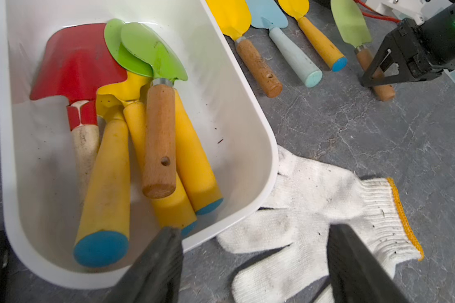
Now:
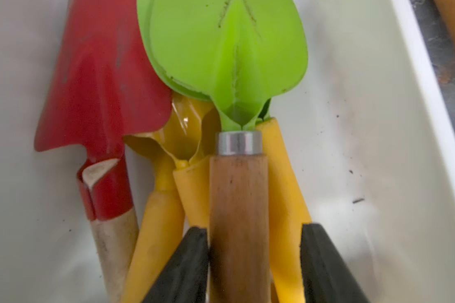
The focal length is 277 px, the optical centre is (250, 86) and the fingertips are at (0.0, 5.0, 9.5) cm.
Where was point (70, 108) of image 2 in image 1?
[61, 79]
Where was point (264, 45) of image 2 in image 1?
[170, 59]
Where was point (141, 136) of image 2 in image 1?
[105, 93]
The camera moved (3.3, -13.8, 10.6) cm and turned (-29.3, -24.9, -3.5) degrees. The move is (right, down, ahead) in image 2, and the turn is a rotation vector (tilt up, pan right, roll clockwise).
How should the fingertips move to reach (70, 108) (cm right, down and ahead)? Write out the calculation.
Match in image 1: (61, 79)
Lens distortion: small
Corrected for the turn = (61, 79) rotated by (29.3, 24.9, 3.5) degrees = (196, -73)
Disparity in y = -73 − 108 = -181 px
Pixels from centre = -73 − 86 = -159 px
Depth = (focal length × move down − pixels from centre × move ahead) ÷ disparity = (277 × (-13.8) − (-159) × 10.6) ÷ (-181) = (-3822.6 − (-1685.4)) ÷ (-181) = -2137.2 ÷ (-181) = 11.8 cm
Right of the camera = (x − centre x) × depth ÷ focal length = (70 − 250) × 11.8 ÷ 277 = -7.7 cm
Down from the camera = (y − centre y) × depth ÷ focal length = (108 − 86) × 11.8 ÷ 277 = 0.9 cm
From the fingertips = (right, down, depth) − fingertips = (-7.7, 0.9, 11.8) − (0.0, 5.0, 9.5) = (-7.7, -4.1, 2.3) cm
Is that point where the fingertips would close? no
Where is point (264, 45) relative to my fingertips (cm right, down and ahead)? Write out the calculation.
Match in image 1: (170, 59)
Lens distortion: small
Corrected for the turn = (170, 59) rotated by (29.3, 24.9, 3.5) degrees = (299, -108)
Disparity in y = -108 − 45 = -153 px
Pixels from centre = -108 − 86 = -194 px
Depth = (focal length × move down − pixels from centre × move ahead) ÷ disparity = (277 × (-13.8) − (-194) × 10.6) ÷ (-153) = (-3822.6 − (-2056.4)) ÷ (-153) = -1766.2 ÷ (-153) = 11.5 cm
Right of the camera = (x − centre x) × depth ÷ focal length = (264 − 250) × 11.5 ÷ 277 = 0.6 cm
Down from the camera = (y − centre y) × depth ÷ focal length = (45 − 86) × 11.5 ÷ 277 = -1.7 cm
From the fingertips = (right, down, depth) − fingertips = (0.6, -1.7, 11.5) − (0.0, 5.0, 9.5) = (0.6, -6.7, 2.0) cm
Is that point where the fingertips would close? no
